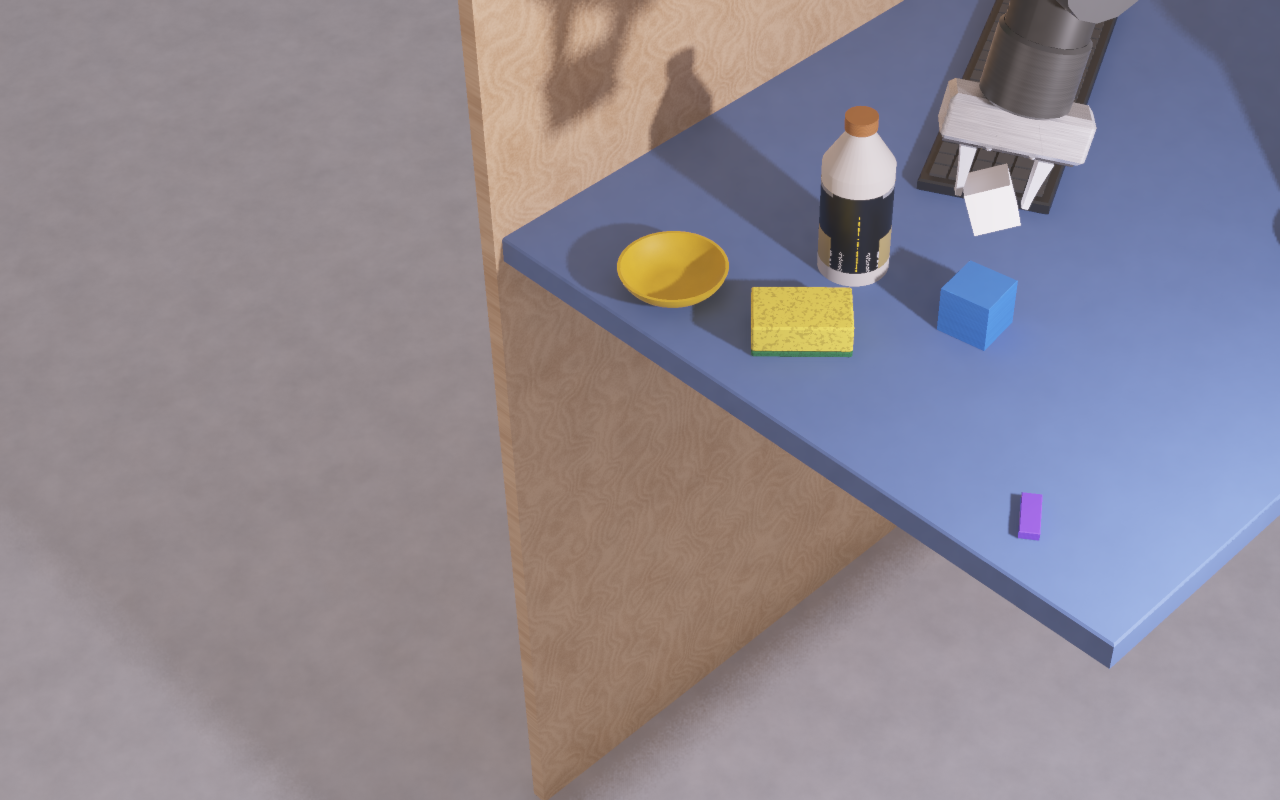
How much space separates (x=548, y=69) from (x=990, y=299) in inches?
18.02

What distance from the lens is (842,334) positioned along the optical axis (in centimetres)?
182.2

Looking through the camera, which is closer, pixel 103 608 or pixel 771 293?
pixel 771 293

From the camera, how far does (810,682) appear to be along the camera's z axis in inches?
106.79

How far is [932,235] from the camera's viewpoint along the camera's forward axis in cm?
196.5

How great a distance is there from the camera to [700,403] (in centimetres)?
238.0

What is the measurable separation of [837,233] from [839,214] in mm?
22

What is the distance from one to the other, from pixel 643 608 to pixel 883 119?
0.724 m

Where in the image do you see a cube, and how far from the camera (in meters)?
(977, 305), 1.815 meters

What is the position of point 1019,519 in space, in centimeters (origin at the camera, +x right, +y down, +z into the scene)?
(31.0, 9.8, 168.3)

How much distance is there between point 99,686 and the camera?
107.67 inches

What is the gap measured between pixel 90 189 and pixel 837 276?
1995 mm

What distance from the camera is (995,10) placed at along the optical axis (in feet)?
7.296

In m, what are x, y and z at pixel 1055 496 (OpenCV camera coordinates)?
(0.345, 0.080, 1.709)

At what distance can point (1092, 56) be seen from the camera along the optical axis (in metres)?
2.155

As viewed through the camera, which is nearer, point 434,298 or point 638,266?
point 638,266

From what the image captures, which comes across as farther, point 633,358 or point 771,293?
point 633,358

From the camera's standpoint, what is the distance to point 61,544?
9.600 feet

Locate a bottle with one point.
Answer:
(856, 203)
